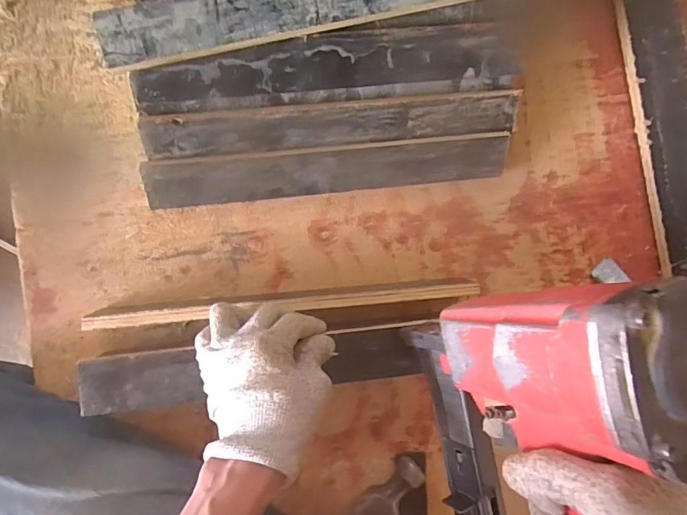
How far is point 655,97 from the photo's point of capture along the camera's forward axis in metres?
0.517

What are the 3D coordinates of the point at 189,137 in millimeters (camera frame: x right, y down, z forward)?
(-147, -115, 436)

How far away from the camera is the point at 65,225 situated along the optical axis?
1.514 ft

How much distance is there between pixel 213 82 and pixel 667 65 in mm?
498

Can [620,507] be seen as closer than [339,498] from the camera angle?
Yes

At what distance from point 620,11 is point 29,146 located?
25.81 inches

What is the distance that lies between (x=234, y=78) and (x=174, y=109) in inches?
2.67

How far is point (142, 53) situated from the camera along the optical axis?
14.92 inches

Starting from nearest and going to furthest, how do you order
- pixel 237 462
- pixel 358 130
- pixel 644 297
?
1. pixel 644 297
2. pixel 237 462
3. pixel 358 130

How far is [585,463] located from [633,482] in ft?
0.073

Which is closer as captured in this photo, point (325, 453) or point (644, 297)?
point (644, 297)

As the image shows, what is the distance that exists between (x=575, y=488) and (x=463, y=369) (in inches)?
3.55

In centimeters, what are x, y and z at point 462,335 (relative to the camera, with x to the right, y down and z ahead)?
(7.8, 5.1, 29.9)

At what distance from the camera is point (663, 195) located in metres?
0.518

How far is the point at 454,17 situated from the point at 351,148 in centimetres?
15.3

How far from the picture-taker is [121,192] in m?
0.468

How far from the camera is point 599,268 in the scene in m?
0.511

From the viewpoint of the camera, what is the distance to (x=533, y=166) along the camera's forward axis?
1.677 ft

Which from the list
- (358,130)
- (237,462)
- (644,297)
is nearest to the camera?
(644,297)

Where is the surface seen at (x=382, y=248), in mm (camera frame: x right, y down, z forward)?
(42, -10, 492)

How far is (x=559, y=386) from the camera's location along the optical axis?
0.761 ft

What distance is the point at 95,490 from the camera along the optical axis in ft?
1.227

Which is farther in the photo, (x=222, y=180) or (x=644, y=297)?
(x=222, y=180)
